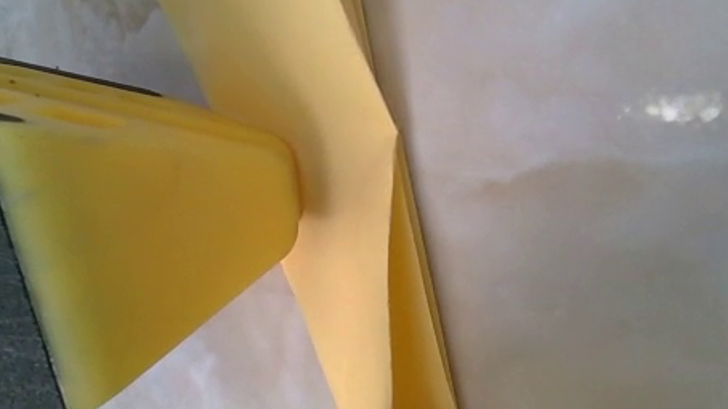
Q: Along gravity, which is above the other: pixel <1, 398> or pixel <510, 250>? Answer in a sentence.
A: It's pixel <1, 398>.
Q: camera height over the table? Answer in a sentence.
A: The camera is at 6.3 cm.
